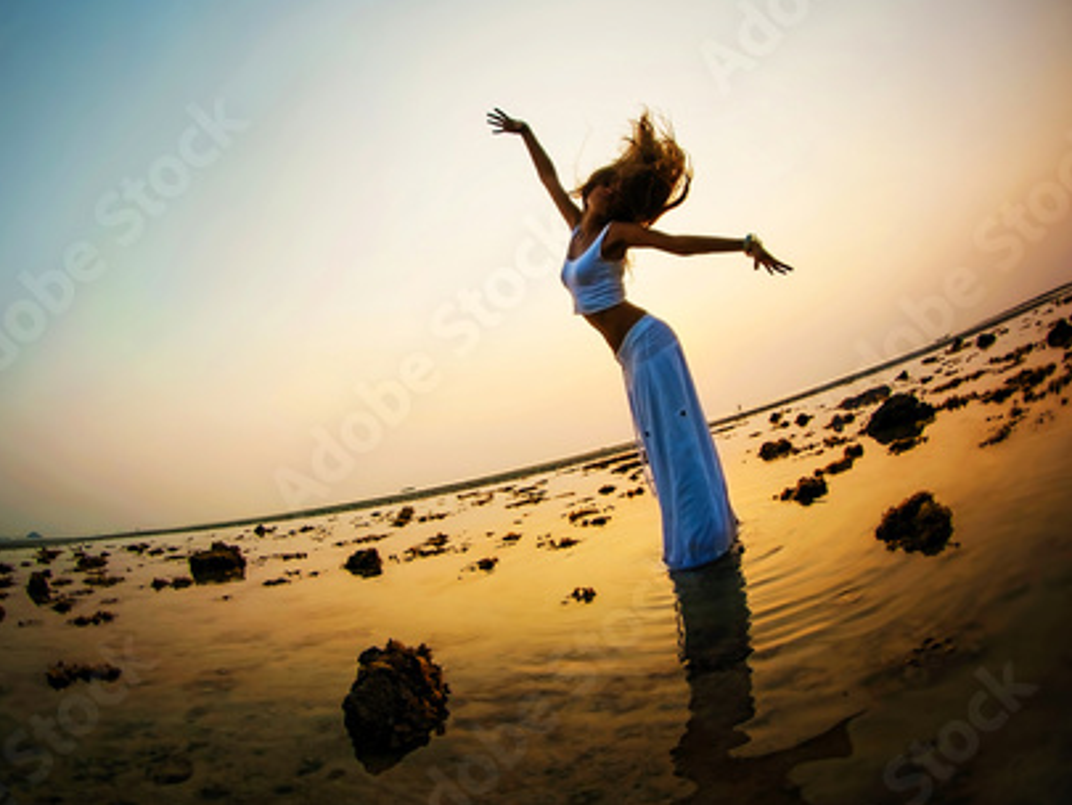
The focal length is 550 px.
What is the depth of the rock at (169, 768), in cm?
328.1
